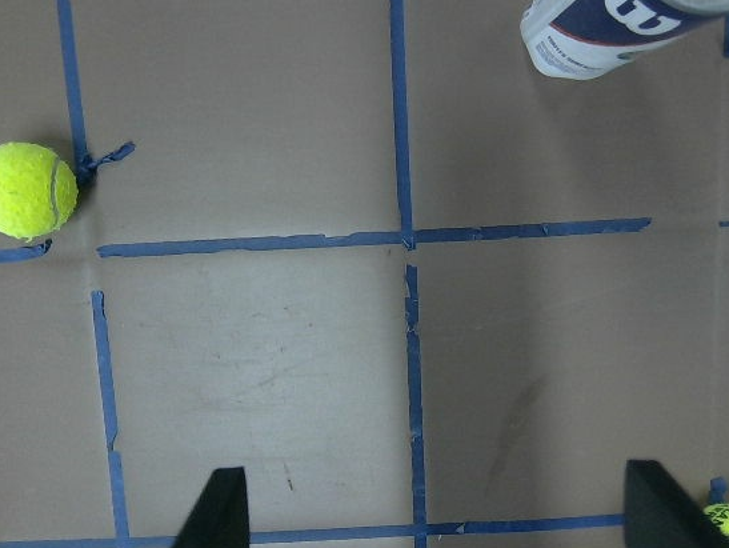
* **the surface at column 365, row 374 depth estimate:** 19.1 in.
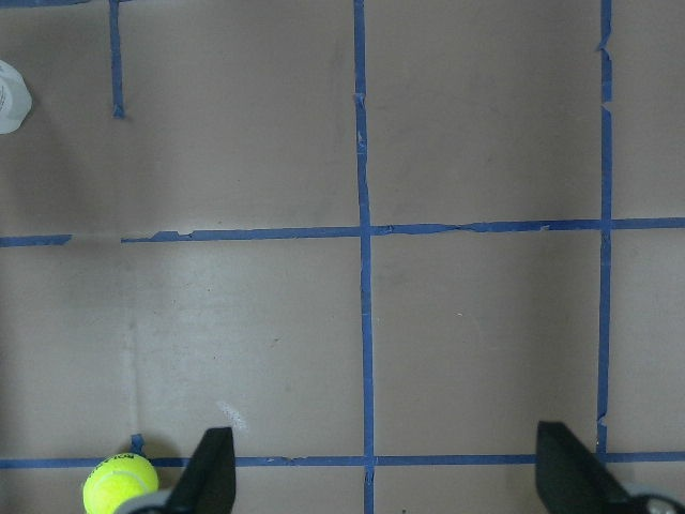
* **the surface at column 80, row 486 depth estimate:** 20.8 in.
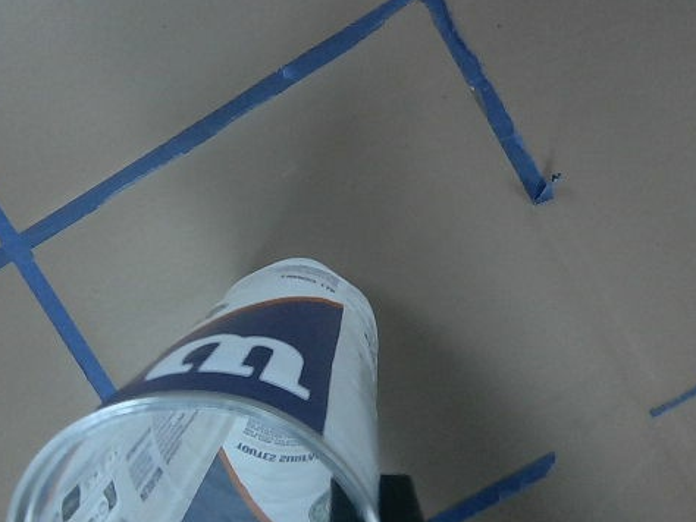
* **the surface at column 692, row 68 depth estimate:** 13.2 in.
